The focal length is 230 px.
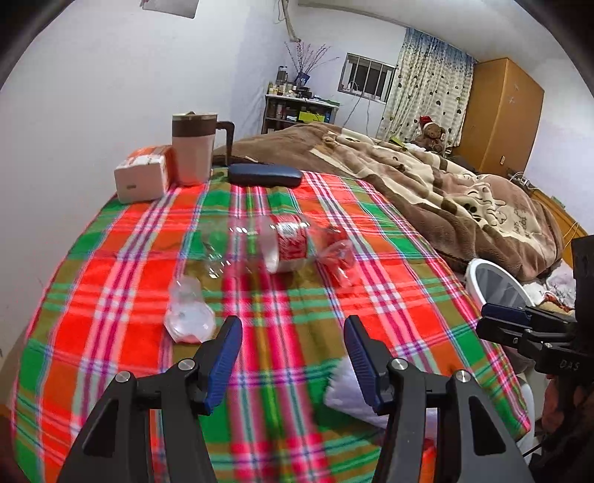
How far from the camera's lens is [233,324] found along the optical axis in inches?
4.30

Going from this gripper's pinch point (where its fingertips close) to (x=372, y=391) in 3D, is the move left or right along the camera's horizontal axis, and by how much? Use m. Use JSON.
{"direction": "right", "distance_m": 0.029}

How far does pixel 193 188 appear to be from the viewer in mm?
366

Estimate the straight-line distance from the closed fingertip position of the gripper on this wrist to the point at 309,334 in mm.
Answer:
74

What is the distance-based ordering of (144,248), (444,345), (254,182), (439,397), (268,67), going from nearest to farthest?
(439,397) < (444,345) < (144,248) < (254,182) < (268,67)

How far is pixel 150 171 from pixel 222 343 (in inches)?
13.09

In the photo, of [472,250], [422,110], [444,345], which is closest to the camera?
[444,345]

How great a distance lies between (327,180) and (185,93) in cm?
110.1

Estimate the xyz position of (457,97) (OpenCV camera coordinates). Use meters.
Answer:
(1.821, -1.815, 1.550)

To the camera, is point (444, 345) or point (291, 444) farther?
point (444, 345)

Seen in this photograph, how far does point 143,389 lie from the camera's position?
0.201 feet

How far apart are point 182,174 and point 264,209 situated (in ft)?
0.584

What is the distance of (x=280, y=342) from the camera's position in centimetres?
18.6

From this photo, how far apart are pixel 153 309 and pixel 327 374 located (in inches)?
6.52

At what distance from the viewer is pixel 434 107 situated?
5.881ft

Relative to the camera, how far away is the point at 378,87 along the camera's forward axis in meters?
1.929

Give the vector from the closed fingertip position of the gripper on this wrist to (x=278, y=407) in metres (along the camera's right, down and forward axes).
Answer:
(-0.011, 0.073, 0.012)

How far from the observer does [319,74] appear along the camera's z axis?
6.415 feet

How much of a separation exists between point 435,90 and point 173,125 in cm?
279.0

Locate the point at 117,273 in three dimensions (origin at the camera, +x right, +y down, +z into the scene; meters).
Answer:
(-0.197, 0.014, 0.197)

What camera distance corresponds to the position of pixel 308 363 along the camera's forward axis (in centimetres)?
17.5

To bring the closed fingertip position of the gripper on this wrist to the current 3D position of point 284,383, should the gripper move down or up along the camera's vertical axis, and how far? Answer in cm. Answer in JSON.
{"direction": "down", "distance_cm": 6.0}

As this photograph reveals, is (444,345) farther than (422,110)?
No

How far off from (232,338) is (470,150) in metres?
2.625

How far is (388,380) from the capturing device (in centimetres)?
7.1

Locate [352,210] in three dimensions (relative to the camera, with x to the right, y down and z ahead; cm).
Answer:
(10.7, -9.3, 40.6)

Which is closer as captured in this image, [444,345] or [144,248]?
[444,345]
